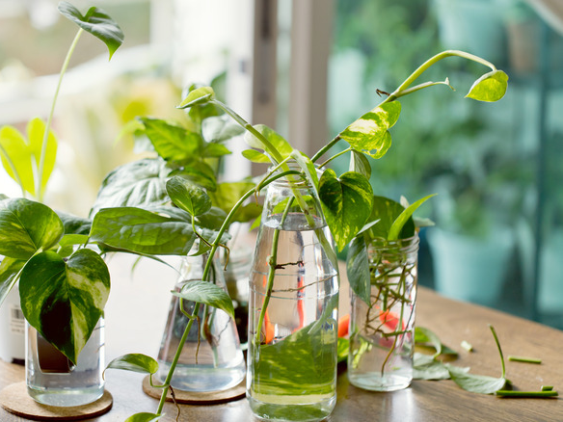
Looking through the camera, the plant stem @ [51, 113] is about 1.100 m away.
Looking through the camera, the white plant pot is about 1.146 m away.
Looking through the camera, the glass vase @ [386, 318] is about 1.099 m away.
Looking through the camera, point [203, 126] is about 1.145 m away.
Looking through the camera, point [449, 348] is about 1.216 m away.
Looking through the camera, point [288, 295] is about 1.021 m away.
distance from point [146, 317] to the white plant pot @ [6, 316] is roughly 0.200 m
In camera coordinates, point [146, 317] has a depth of 1.302 m.
